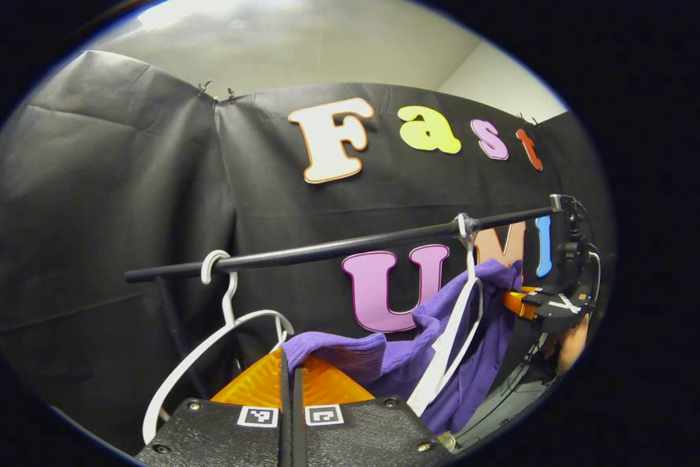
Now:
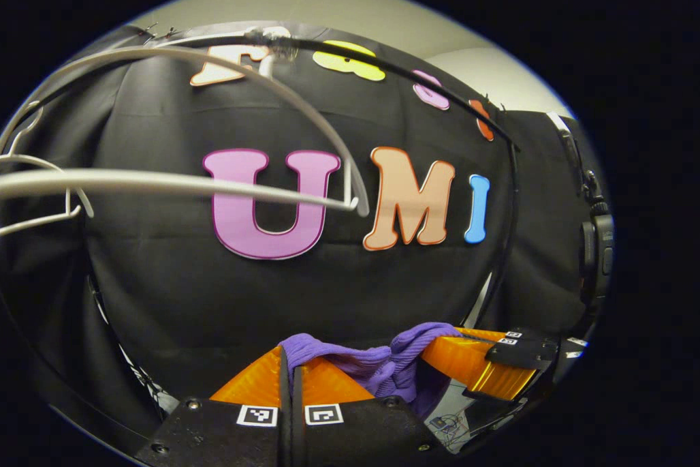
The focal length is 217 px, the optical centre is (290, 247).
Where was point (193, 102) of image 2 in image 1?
[314, 201]
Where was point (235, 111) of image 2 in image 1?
[359, 212]
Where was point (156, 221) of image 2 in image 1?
[309, 316]
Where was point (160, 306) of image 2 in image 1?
hidden
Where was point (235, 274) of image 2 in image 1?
hidden
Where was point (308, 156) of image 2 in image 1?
[425, 250]
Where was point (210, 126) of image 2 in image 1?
[342, 229]
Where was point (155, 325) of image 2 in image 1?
hidden
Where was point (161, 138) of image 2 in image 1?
[297, 242]
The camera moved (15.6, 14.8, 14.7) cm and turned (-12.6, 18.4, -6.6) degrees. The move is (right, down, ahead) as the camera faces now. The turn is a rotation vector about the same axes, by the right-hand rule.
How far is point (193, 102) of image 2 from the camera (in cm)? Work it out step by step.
Same point in image 1: (314, 201)
Lens distortion: too large to triangulate
Depth ≈ 38.7 cm
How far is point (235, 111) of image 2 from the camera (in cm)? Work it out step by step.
Same point in image 1: (359, 212)
Lens distortion: too large to triangulate
Depth ≈ 41.3 cm
